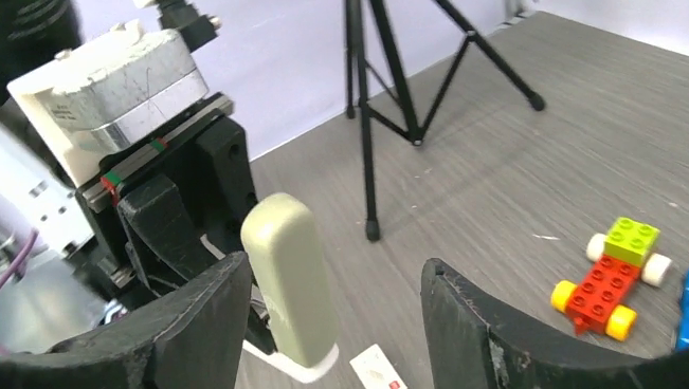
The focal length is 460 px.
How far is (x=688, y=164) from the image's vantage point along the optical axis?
48.1cm

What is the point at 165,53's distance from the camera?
144 millimetres

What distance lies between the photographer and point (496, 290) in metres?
0.448

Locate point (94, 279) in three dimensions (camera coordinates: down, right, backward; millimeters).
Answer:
(90, -263, -475)

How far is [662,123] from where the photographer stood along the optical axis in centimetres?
53.5

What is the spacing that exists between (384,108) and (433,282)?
669 millimetres

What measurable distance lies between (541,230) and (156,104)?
1.423ft

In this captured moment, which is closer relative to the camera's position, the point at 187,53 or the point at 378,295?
the point at 187,53

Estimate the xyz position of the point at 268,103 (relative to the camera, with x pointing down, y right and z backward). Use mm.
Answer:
(-161, -135, -815)

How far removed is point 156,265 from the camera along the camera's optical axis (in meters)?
0.226

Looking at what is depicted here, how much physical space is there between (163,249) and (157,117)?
6.9 cm

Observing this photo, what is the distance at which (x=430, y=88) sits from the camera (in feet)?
2.507

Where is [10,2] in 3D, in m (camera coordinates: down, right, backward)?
(-0.074, -0.130, -0.179)

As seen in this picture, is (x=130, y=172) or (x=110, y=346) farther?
(x=130, y=172)

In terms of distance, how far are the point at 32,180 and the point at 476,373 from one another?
50.8 centimetres

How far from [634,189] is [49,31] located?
52.1 centimetres

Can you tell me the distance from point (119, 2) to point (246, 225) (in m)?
0.627

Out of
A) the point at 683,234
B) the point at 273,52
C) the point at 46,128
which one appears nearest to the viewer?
the point at 46,128

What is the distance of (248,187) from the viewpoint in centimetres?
22.7

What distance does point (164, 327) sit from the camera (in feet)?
0.275

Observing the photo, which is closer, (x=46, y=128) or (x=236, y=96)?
(x=46, y=128)

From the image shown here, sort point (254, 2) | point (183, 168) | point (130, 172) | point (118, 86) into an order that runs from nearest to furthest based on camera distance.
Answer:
point (118, 86)
point (130, 172)
point (183, 168)
point (254, 2)

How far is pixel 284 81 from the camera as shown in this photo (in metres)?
0.805
